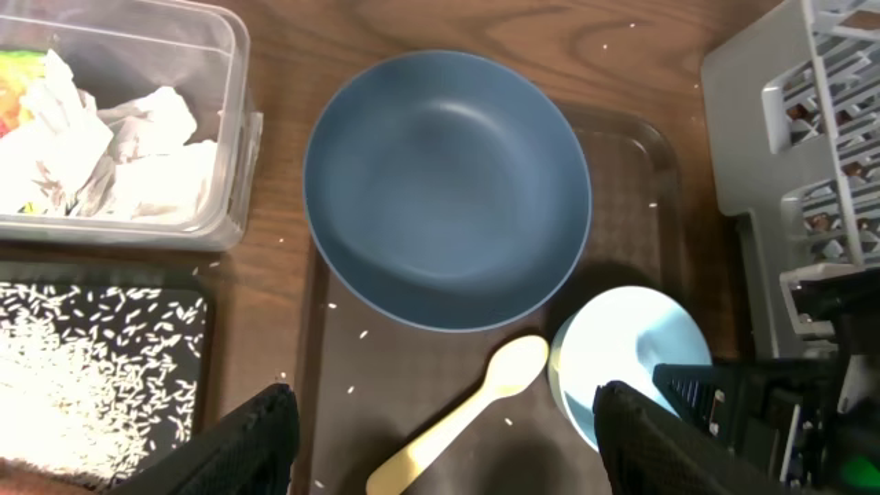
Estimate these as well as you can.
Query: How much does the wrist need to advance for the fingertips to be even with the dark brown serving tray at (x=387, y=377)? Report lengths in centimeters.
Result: 17.3 cm
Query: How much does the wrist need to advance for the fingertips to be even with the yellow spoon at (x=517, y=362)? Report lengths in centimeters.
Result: 19.0 cm
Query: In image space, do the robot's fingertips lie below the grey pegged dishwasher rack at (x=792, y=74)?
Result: yes
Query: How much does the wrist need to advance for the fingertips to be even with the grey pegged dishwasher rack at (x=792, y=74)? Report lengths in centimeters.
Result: 30.5 cm
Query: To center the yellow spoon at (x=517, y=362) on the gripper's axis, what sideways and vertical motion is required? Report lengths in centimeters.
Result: right: 5.5 cm / down: 14.9 cm
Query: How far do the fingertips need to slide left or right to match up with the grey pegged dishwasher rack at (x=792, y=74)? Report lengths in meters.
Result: right: 0.276 m
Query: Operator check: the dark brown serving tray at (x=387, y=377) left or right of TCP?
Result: left
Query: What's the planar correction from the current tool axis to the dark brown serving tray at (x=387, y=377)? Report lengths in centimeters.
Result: left: 4.0 cm / down: 14.9 cm
